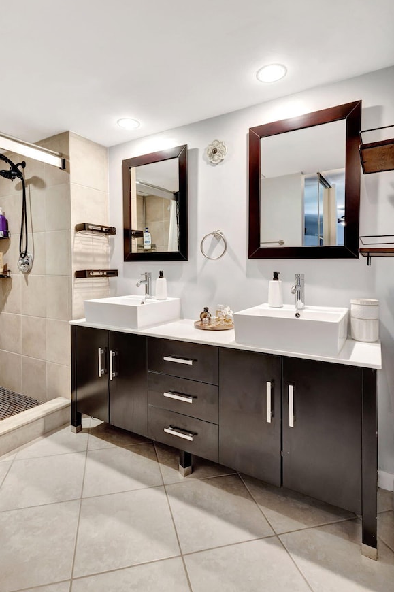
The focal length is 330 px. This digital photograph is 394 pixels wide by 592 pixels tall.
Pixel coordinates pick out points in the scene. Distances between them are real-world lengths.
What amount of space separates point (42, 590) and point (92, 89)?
98.5 inches

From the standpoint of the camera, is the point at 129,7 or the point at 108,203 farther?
the point at 108,203

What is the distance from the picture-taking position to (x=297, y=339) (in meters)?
1.58

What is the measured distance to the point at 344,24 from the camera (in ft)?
4.93

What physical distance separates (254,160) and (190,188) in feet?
1.74

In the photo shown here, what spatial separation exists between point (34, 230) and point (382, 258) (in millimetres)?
2653

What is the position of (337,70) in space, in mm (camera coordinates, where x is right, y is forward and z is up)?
(764, 1826, 1224)

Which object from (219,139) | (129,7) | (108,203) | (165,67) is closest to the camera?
(129,7)

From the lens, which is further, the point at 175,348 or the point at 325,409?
the point at 175,348

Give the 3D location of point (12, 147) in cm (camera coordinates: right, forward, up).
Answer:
(-122, 218, 98)

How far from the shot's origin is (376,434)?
1.39 m

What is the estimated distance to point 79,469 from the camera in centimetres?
203

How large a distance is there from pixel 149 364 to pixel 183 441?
0.50m

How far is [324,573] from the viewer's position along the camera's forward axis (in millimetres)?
1338

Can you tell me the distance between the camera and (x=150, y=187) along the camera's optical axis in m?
2.67

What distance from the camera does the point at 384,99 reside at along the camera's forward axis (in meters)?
1.82

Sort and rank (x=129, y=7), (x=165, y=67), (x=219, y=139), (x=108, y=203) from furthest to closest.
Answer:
(x=108, y=203)
(x=219, y=139)
(x=165, y=67)
(x=129, y=7)

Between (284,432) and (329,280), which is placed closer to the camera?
(284,432)

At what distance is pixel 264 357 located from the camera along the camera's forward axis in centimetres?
165

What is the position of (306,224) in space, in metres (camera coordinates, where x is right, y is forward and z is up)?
(0.66, 2.02, 0.43)

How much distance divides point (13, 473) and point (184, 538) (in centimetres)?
116

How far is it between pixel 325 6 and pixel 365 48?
1.24 feet

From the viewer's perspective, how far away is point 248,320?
5.56ft
